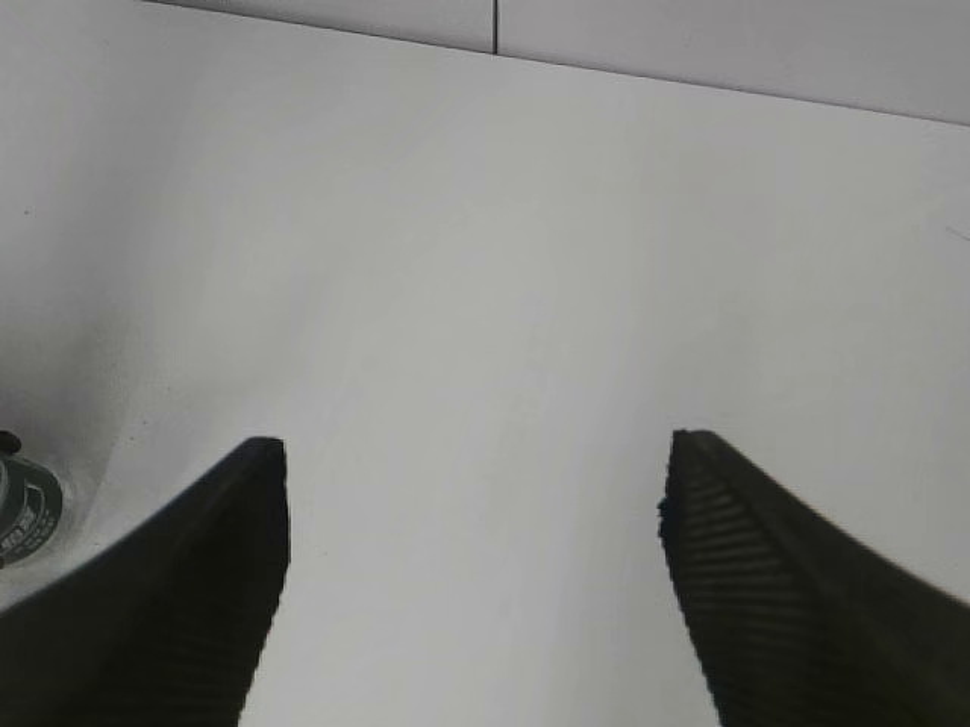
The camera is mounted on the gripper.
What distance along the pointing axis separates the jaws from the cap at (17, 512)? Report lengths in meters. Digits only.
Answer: 0.210
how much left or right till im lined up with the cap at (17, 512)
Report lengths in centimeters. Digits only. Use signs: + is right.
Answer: -22.8
